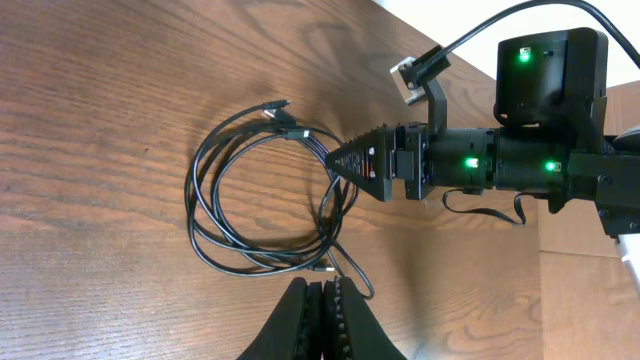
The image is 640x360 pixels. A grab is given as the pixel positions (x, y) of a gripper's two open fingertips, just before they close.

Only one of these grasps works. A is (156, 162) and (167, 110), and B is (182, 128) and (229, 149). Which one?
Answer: B

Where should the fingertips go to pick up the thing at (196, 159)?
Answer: [[197, 126], [233, 187]]

